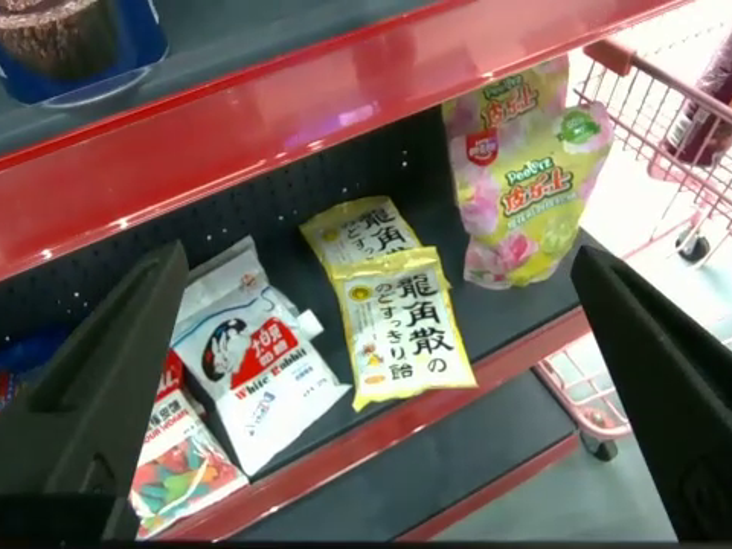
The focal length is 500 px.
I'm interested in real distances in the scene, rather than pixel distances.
* **line length the point at (x=223, y=154) to the point at (x=627, y=223):** 1.27 metres
* **closest to lens, the point at (x=525, y=485) or the point at (x=700, y=398):** the point at (x=700, y=398)
* **camera-to-point at (x=627, y=223) distance:** 1.26 metres
